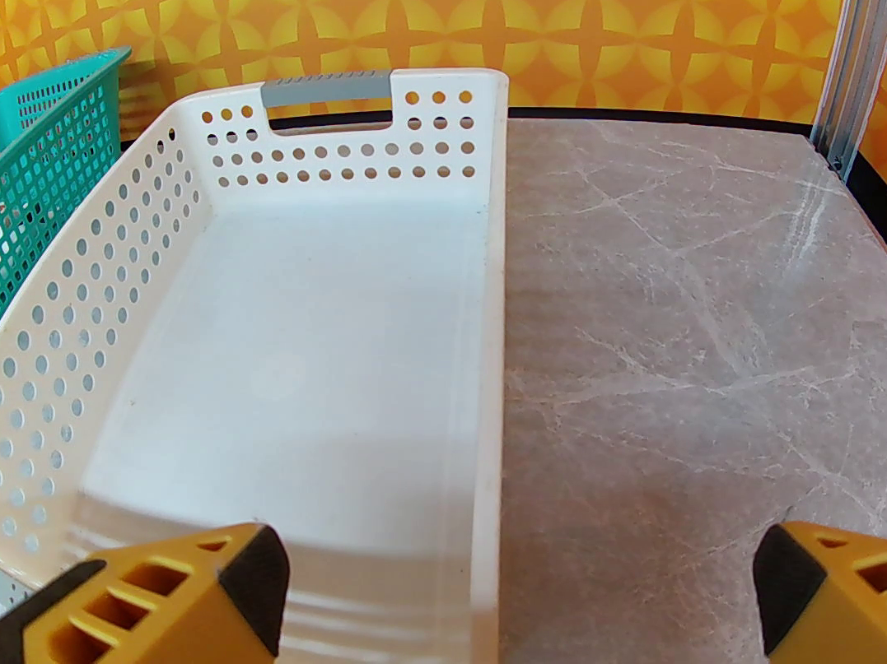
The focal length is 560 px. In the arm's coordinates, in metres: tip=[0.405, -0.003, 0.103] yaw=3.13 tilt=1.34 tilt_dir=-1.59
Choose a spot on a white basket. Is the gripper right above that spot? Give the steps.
White basket: pixel (263, 326)
Where the gripper would land: (510, 644)
Offset right in the picture: about -0.124 m
Offset up in the picture: about 0.141 m
Picture right, in the arm's axes = (cos(yaw), sin(yaw)) = (cos(3.13), sin(3.13)) = (-1.000, 0.012)
Picture up, in the arm's axes = (-sin(yaw), cos(yaw)) = (-0.012, -1.000)
Move = offset right * picture right + offset up * picture up = -0.124 * (-1.000, 0.012) + 0.141 * (-0.012, -1.000) = (0.122, -0.142) m
New position = tip + move = (0.405, -0.003) + (0.122, -0.142) = (0.527, -0.145) m
Distance to move = sqrt(0.122^2 + (-0.142)^2) = 0.187 m
Lined up (within 0.02 m)? 0.187 >= 0.02, so no
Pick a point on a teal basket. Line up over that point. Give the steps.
Teal basket: pixel (62, 138)
Where the gripper would land: (510, 644)
Offset right in the picture: about -0.327 m
Offset up in the picture: about 0.242 m
Picture right, in the arm's axes = (cos(yaw), sin(yaw)) = (cos(3.13), sin(3.13)) = (-1.000, 0.012)
Picture up, in the arm's axes = (-sin(yaw), cos(yaw)) = (-0.012, -1.000)
Move = offset right * picture right + offset up * picture up = -0.327 * (-1.000, 0.012) + 0.242 * (-0.012, -1.000) = (0.324, -0.246) m
New position = tip + move = (0.405, -0.003) + (0.324, -0.246) = (0.729, -0.249) m
Distance to move = sqrt(0.324^2 + (-0.246)^2) = 0.407 m
Lined up already (within 0.02 m)? 0.407 >= 0.02, so no
